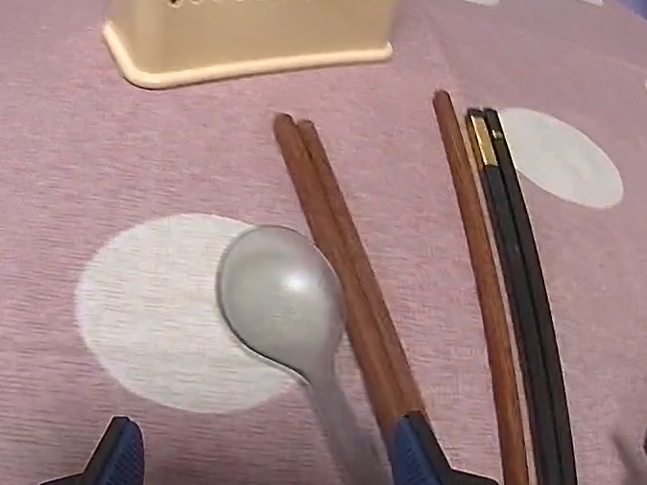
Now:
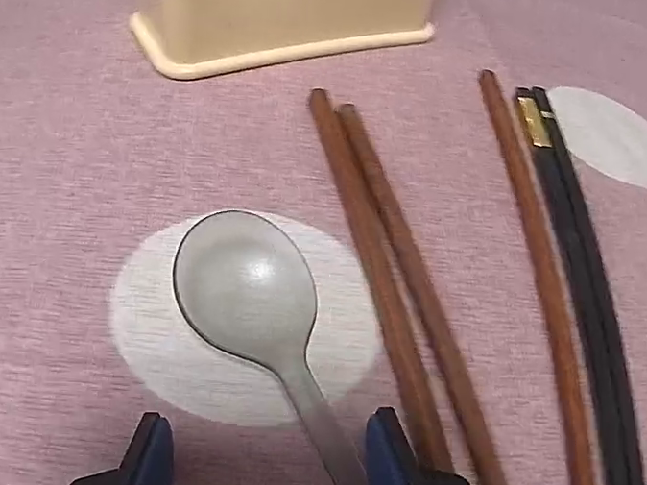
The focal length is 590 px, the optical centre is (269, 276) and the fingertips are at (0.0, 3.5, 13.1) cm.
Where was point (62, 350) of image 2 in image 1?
[32, 337]
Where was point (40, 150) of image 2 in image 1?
[15, 150]
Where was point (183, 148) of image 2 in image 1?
[149, 154]
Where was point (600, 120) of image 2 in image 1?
[549, 141]
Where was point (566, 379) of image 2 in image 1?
[502, 380]
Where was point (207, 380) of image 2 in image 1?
[168, 370]
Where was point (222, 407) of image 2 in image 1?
[182, 395]
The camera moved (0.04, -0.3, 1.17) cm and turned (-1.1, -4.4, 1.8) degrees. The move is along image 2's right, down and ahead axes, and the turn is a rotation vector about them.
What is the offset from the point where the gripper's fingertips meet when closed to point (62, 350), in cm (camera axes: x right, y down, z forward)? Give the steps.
Match in image 1: (32, 337)
Lens distortion: too large to triangulate
Depth by eye ≈ 14.1 cm
Right of the camera ≈ -5.2 cm
Down from the camera ≈ 1.9 cm
From the fingertips = (right, down, depth) − fingertips = (-5.2, 1.9, 14.1) − (0.0, 3.5, 13.1) = (-5.2, -1.6, 1.0) cm
Between the fingers? no
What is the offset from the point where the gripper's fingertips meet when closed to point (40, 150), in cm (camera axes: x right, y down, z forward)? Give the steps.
Match in image 1: (15, 150)
Lens distortion: too large to triangulate
Depth by eye ≈ 18.7 cm
Right of the camera ≈ -7.8 cm
Down from the camera ≈ -4.3 cm
From the fingertips = (right, down, depth) − fingertips = (-7.8, -4.3, 18.7) − (0.0, 3.5, 13.1) = (-7.8, -7.8, 5.6) cm
Between the fingers? no
